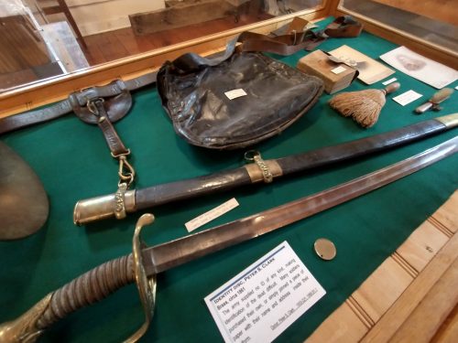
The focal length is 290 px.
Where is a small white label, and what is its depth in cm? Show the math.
Pixel: (211, 215)
Opposite edges: (186, 228), (236, 201)
Size in pixels = sqrt((236 - 186)^2 + (228 - 201)^2) = 57 px
Actual size ≈ 8.8 cm
Depth = focal length * actual size / size in pixels = 290 * 8.8 / 57 = 44.8 cm
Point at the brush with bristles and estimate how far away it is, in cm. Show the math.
Pixel: (362, 104)
Opposite edges: (334, 109), (398, 88)
Size in pixels = sqrt((398 - 334)^2 + (109 - 88)^2) = 67 px
Actual size ≈ 13.6 cm
Depth = focal length * actual size / size in pixels = 290 * 13.6 / 67 = 58.9 cm
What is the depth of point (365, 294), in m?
0.393
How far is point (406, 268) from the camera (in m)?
0.415
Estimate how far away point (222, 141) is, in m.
0.477
